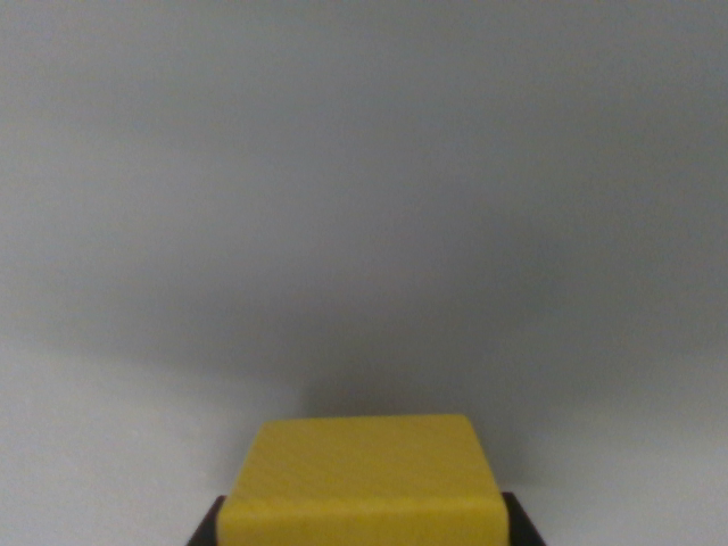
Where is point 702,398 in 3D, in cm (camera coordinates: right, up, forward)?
(7.6, -2.7, 15.9)

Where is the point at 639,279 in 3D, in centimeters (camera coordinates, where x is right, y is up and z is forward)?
(6.0, 0.0, 15.6)

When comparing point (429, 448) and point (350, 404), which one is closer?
point (429, 448)

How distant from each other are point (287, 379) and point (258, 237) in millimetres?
33

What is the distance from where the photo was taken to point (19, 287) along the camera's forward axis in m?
0.15

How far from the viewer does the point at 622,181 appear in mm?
154

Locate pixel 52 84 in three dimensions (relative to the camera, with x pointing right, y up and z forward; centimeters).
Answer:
(-6.8, 4.2, 15.0)

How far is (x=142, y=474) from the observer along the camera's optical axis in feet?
0.52

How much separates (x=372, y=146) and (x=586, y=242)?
2.05 inches

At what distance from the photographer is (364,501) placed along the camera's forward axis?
110 millimetres

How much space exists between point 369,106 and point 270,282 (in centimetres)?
4.4

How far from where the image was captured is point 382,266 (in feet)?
0.51

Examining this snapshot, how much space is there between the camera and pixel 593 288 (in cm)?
15.6

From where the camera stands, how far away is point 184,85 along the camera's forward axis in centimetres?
15.0

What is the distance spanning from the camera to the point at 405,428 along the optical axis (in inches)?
5.40

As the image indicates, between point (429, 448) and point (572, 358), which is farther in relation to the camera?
point (572, 358)

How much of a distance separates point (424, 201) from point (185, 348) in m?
0.06

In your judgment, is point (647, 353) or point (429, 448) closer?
point (429, 448)

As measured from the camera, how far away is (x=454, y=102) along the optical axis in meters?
0.15

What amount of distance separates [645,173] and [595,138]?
0.01 metres

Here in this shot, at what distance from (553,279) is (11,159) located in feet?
0.40
